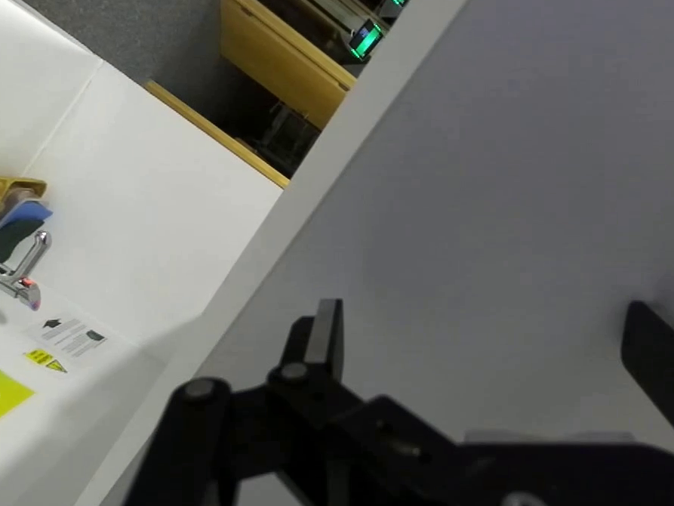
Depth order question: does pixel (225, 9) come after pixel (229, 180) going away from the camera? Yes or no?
yes

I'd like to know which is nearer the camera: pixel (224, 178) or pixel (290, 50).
Depth-wise, of pixel (224, 178) and pixel (290, 50), the nearer is pixel (224, 178).

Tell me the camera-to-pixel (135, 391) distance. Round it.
The camera sees pixel (135, 391) at a depth of 127 centimeters.

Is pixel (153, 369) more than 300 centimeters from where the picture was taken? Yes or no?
no

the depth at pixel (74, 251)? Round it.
The depth of pixel (74, 251) is 146 centimeters.

